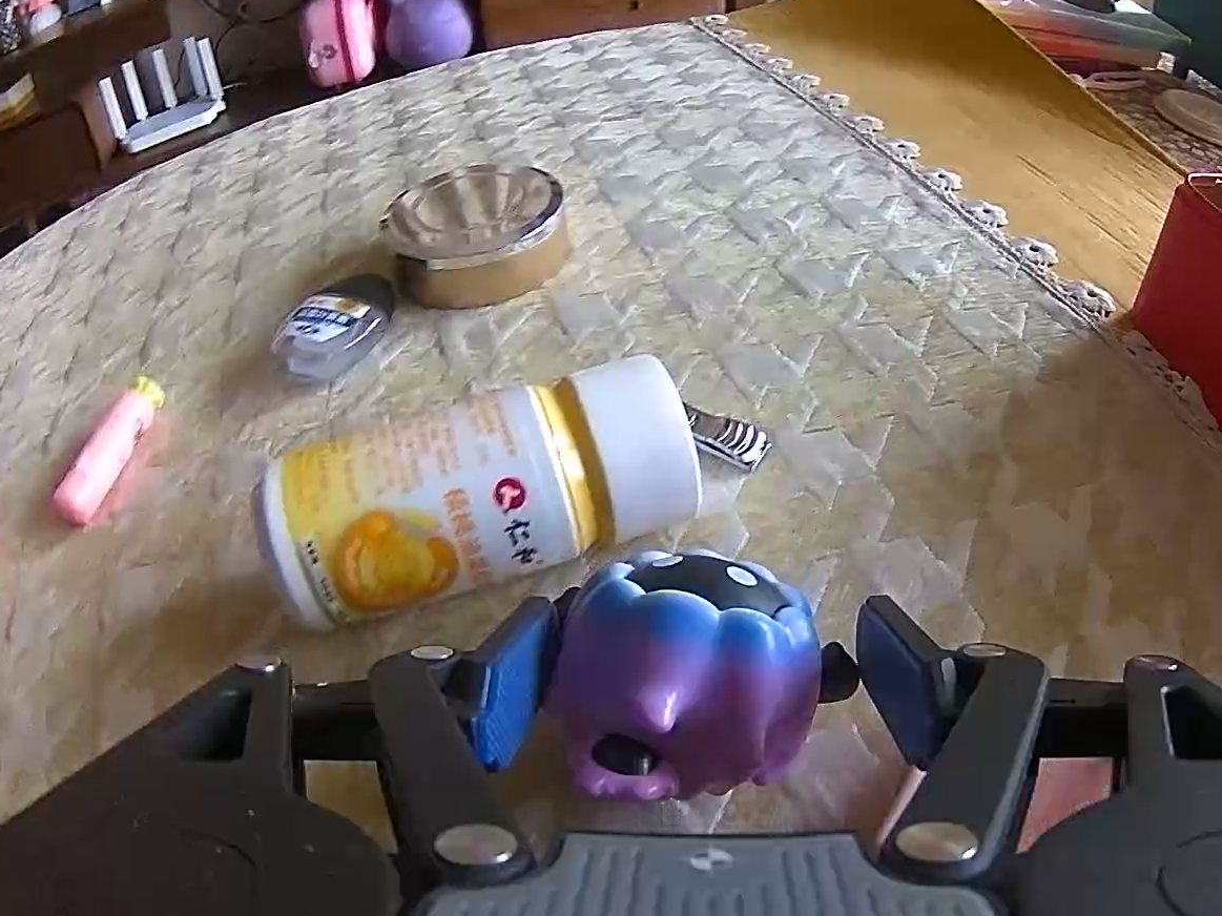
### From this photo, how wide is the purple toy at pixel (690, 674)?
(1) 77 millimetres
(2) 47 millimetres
2

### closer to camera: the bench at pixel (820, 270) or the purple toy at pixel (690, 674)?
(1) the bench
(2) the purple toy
2

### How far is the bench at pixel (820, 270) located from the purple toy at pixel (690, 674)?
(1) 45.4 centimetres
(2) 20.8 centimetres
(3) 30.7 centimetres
2

